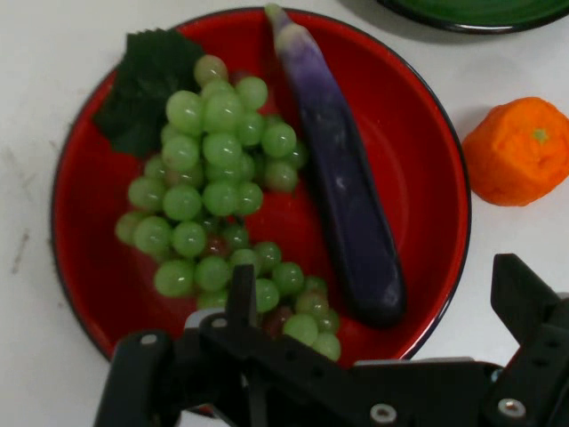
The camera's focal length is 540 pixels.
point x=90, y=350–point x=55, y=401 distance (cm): 3.5
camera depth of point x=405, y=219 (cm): 34.1
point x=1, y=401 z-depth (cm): 32.4
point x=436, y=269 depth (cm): 31.4
